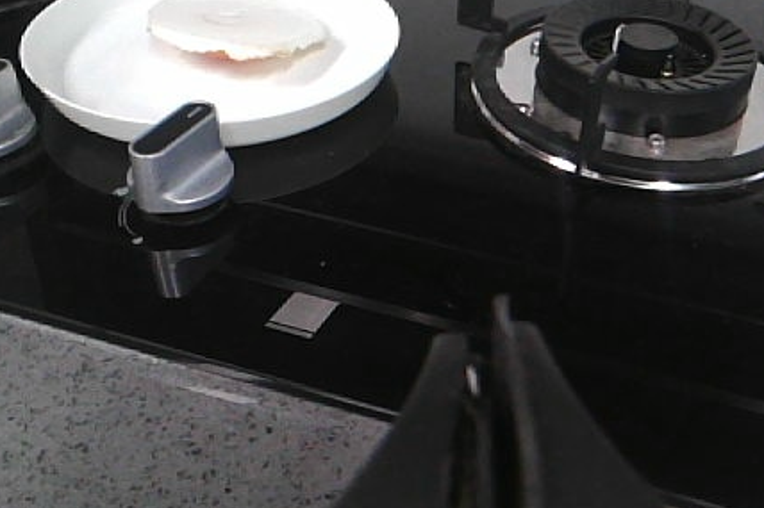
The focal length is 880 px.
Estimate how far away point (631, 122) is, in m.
0.416
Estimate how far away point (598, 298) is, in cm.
33.7
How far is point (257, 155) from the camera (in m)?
0.402
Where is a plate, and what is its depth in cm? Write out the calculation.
Location: (109, 75)
Endpoints: (22, 41), (389, 59)
Span in pixels = sqrt((389 - 22)^2 + (59 - 41)^2) = 367 px
True span: about 17.8 cm
Distance from the camera = focal length * true span / span in pixels = 880 * 17.8 / 367 = 42.7 cm
